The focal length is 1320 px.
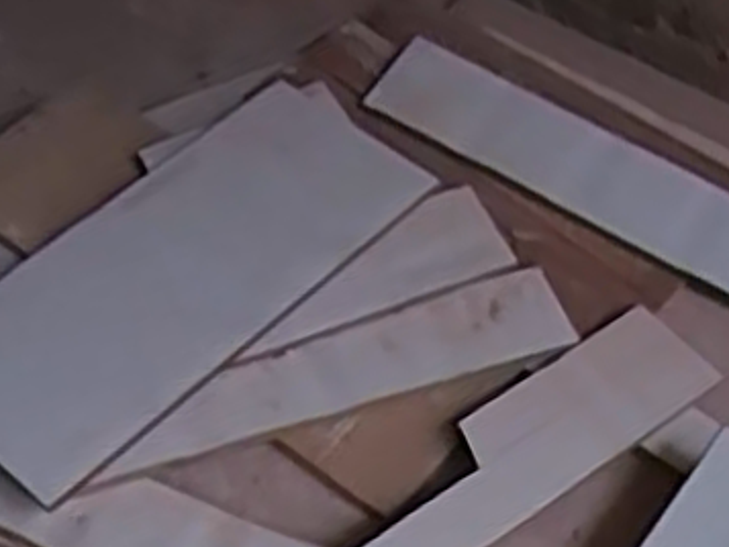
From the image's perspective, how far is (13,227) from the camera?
66.7 centimetres

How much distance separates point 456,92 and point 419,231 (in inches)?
4.06

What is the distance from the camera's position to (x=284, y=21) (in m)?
0.805

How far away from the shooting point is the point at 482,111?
702mm

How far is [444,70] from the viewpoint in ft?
2.355

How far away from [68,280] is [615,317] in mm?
261

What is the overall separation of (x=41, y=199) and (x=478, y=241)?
221 mm

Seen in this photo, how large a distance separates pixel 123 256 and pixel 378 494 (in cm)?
16.4

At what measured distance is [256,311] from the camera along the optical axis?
61.0cm

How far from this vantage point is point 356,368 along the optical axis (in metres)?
0.608

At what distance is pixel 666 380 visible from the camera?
610mm

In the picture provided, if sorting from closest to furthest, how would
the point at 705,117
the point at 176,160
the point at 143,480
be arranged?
the point at 143,480 → the point at 176,160 → the point at 705,117

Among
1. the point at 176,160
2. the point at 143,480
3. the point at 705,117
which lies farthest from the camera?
the point at 705,117

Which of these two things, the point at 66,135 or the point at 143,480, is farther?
the point at 66,135

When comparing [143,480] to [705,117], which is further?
[705,117]

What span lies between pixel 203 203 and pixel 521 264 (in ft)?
0.520

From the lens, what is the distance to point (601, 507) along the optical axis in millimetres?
583

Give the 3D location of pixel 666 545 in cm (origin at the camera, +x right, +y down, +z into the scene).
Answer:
(12.3, 11.1, 53.4)

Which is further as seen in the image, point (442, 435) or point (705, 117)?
point (705, 117)

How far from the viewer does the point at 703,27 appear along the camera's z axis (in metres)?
0.729

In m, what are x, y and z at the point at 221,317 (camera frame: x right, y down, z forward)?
(-0.065, 0.020, 0.605)

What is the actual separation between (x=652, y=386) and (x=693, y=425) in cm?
2.6

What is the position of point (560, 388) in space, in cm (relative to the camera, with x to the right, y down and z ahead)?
(9.1, 5.3, 60.8)
